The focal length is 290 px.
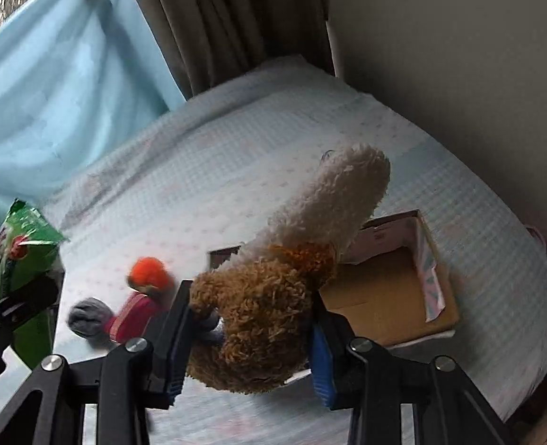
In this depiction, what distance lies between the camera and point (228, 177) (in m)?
0.606

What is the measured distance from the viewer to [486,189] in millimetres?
451

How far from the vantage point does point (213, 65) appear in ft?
2.578

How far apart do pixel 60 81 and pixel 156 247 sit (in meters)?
0.714

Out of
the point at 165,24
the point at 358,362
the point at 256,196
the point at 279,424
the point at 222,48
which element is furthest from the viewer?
the point at 222,48

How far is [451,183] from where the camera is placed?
47.6 cm

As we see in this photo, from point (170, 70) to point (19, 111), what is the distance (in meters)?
0.566

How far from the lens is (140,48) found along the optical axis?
77.6 centimetres

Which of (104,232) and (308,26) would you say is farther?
(308,26)

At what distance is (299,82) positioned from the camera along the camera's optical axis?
0.732 m

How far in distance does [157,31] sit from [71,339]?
82.7cm

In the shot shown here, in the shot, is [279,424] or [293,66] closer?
[279,424]

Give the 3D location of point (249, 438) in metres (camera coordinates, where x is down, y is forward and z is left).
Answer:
(0.302, 0.324, 0.026)

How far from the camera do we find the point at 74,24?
1.949ft

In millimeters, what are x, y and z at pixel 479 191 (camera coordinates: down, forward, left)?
(-55, 452, -394)

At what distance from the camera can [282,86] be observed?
735 millimetres

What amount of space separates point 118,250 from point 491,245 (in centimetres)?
73.1

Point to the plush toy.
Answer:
(269, 295)
